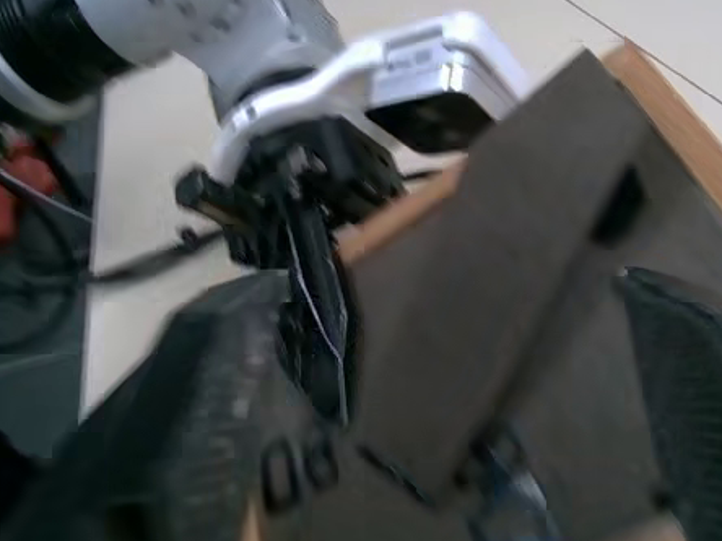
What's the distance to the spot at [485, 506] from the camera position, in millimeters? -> 159 millimeters.
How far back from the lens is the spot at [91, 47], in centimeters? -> 26.1 centimeters.
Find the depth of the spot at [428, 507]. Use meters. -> 0.165 meters.
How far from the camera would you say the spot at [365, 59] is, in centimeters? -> 21.6 centimeters.
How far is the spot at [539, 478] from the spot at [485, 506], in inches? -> 0.6 inches.
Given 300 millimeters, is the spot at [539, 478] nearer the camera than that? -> Yes.
